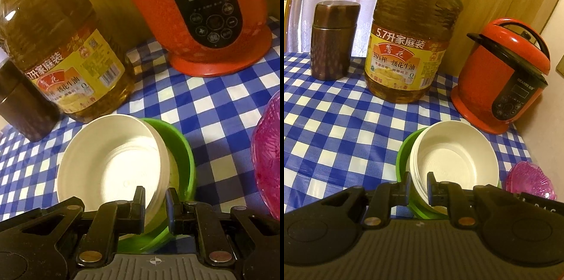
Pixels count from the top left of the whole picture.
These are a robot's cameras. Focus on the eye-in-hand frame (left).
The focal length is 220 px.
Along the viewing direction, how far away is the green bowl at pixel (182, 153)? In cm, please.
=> 18
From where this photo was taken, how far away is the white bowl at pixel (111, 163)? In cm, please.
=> 21
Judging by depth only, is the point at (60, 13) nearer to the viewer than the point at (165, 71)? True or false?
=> true
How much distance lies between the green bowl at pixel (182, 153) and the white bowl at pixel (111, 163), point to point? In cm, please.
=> 7
